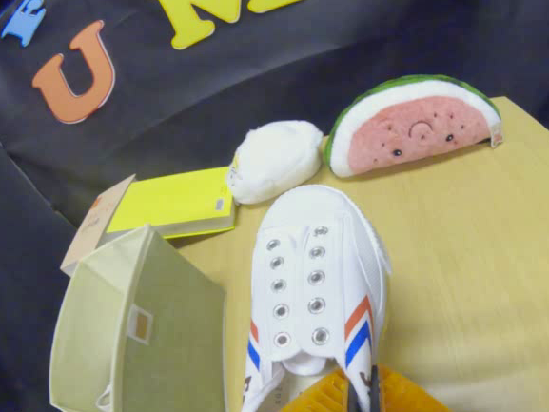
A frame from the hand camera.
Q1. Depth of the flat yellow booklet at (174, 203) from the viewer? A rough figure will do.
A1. I'd say 59 centimetres.

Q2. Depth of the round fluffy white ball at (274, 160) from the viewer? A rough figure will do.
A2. I'd say 51 centimetres.

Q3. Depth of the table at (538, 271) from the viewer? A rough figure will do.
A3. I'd say 24 centimetres.

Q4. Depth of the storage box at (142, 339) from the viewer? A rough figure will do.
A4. I'd say 27 centimetres.

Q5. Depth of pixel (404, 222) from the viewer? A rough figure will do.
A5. I'd say 40 centimetres.

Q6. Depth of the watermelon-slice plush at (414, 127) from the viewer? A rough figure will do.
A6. I'd say 42 centimetres.

